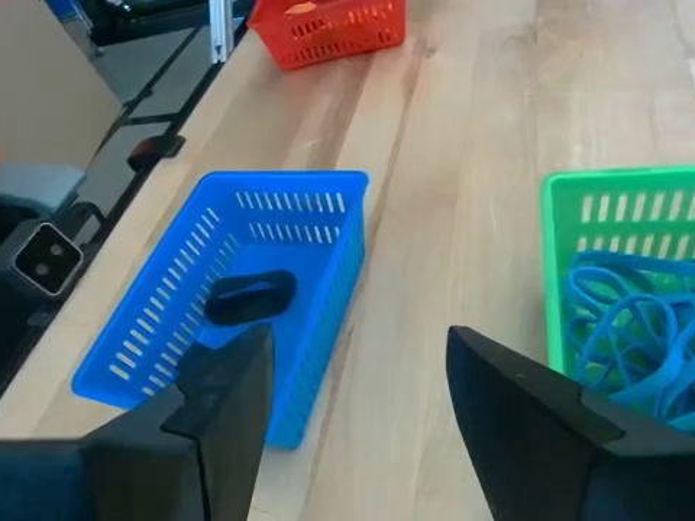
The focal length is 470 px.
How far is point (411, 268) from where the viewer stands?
0.916 ft

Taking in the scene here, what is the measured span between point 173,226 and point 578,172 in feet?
0.701

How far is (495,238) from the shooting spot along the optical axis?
0.277m

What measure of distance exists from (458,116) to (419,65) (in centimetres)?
8.7

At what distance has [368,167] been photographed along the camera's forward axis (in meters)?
0.347

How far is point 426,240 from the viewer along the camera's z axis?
0.290 m

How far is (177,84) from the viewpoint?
243.2cm

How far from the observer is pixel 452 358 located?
10.3 centimetres

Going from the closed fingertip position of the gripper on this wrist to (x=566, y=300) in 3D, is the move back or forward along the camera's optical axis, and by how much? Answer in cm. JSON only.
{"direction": "forward", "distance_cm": 9.7}

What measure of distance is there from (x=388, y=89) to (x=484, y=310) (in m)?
0.234

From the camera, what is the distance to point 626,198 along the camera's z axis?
0.219 meters

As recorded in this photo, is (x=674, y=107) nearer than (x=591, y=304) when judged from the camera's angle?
No

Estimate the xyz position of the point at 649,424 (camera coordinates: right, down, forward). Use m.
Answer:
(0.041, 0.022, 0.066)

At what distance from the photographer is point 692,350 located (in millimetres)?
182

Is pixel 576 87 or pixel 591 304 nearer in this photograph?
pixel 591 304

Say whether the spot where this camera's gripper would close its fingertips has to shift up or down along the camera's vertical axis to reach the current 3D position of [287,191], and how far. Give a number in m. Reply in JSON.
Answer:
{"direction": "up", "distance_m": 0.060}

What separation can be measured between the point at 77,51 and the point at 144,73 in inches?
18.07

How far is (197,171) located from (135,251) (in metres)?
0.090

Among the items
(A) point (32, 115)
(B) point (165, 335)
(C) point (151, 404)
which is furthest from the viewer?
(A) point (32, 115)

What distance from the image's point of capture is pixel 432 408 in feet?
0.736

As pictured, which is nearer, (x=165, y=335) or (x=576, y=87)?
(x=165, y=335)

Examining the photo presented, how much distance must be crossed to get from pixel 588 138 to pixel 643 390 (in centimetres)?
18.8

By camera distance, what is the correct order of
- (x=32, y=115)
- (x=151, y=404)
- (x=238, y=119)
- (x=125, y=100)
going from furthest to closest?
(x=125, y=100) → (x=32, y=115) → (x=238, y=119) → (x=151, y=404)

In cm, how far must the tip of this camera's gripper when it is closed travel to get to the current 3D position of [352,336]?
15.2

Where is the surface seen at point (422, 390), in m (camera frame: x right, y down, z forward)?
(0.036, 0.063, 0.232)

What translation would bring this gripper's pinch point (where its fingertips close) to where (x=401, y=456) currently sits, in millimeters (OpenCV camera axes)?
(21, 71, 105)

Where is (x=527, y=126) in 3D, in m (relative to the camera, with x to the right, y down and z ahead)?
(0.124, -0.092, 0.330)
